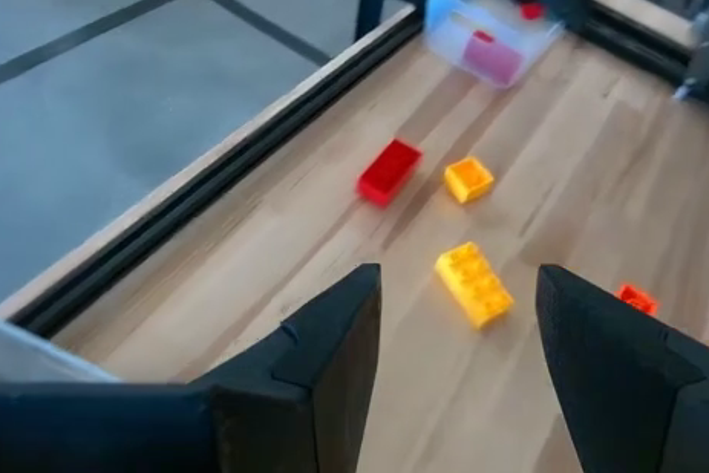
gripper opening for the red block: 35 millimeters
